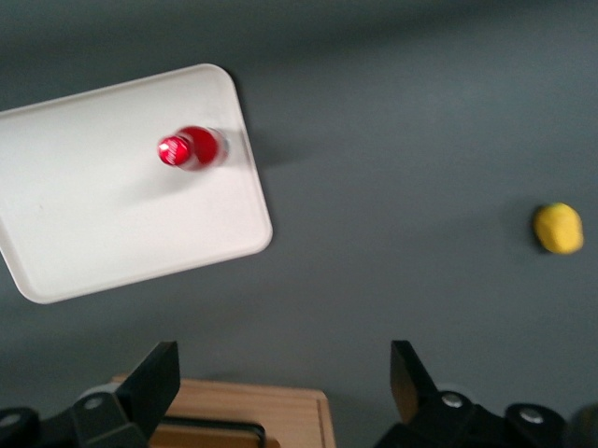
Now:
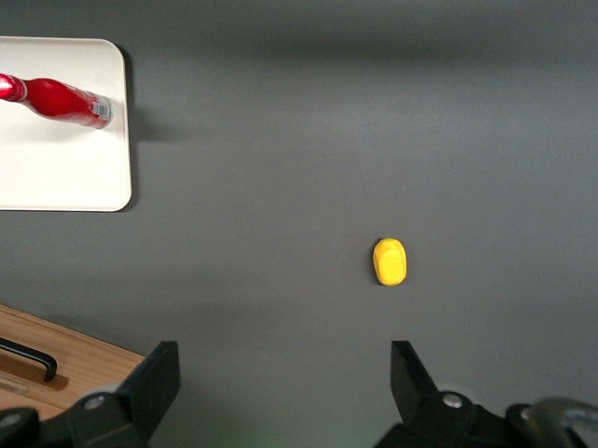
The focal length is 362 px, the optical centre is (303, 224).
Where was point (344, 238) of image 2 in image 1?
[501, 215]
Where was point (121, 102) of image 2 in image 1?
[239, 129]
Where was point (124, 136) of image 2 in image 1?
[250, 167]
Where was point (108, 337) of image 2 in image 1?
[275, 381]
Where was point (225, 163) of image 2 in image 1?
[364, 168]
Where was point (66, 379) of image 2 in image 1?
[276, 441]
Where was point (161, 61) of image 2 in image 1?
[271, 71]
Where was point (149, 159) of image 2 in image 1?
[281, 184]
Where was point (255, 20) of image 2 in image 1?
out of view
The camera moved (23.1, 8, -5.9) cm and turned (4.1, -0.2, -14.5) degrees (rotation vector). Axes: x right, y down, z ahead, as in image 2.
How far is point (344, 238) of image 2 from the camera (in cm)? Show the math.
Same point in image 1: (501, 215)
Lens distortion: small
Corrected for the turn = (501, 215) rotated by (-4.1, 0.2, 14.5) degrees = (496, 291)
Parallax in x = 496 - 344 = 152 px
Pixels from centre = 496 - 303 = 193 px
Depth = (focal length * move right - pixels from centre * move ahead) / parallax = (362 * 23.1 - 193 * (-5.9)) / 152 = (8362.2 - (-1138.7)) / 152 = 9500.9 / 152 = 62.5 cm
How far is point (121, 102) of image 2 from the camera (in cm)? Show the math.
Same point in image 1: (239, 129)
Lens distortion: small
Corrected for the turn = (239, 129) rotated by (-4.1, 0.2, 14.5) degrees = (264, 143)
Parallax in x = 264 - 121 = 143 px
Pixels from centre = 264 - 303 = -39 px
Depth = (focal length * move right - pixels from centre * move ahead) / parallax = (362 * 23.1 - (-39) * (-5.9)) / 143 = (8362.2 - 230.1) / 143 = 8132.1 / 143 = 56.9 cm
